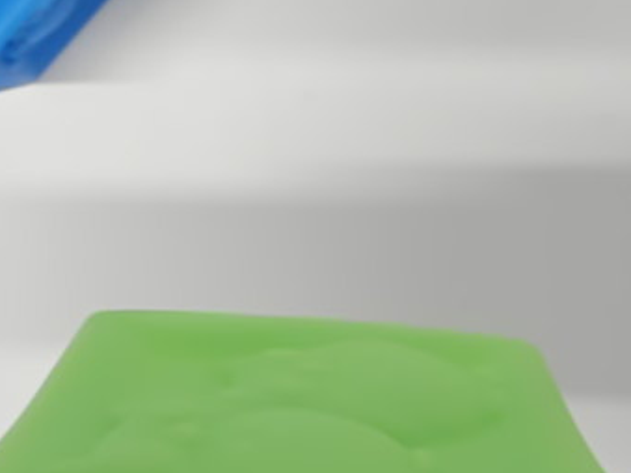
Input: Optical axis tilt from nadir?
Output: About 11 deg
